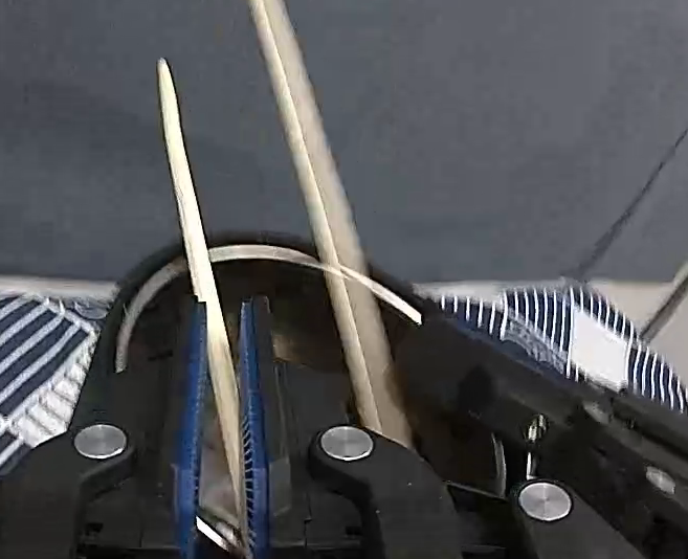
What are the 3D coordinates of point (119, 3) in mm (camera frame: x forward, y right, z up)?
(229, -88, 109)

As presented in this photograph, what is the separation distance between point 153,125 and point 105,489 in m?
0.23

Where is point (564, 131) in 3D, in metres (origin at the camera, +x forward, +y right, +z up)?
(0.425, 0.157, 0.096)

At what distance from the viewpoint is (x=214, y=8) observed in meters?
0.25

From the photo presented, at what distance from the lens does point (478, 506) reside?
0.260ft

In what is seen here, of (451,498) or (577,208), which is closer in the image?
(451,498)

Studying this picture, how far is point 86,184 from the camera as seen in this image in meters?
0.29

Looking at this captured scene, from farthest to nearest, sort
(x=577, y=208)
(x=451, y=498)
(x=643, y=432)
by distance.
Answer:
(x=577, y=208) → (x=643, y=432) → (x=451, y=498)

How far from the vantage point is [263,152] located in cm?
32.1

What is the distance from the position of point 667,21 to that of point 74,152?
40.0 cm

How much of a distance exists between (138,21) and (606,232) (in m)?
0.48

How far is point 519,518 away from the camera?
70 millimetres

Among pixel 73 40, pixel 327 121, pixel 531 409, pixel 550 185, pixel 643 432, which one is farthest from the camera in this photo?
pixel 550 185

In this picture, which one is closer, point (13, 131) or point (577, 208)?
point (13, 131)

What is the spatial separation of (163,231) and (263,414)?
0.853ft

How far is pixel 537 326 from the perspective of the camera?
525mm

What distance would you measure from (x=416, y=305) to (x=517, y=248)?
0.35 metres

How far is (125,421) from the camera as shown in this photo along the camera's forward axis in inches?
3.30

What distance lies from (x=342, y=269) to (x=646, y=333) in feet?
2.62

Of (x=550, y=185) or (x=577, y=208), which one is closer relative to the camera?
(x=550, y=185)

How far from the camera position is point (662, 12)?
0.39 m

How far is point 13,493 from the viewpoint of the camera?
0.07 m

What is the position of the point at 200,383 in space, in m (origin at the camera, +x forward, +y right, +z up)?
(0.095, -0.021, -0.016)
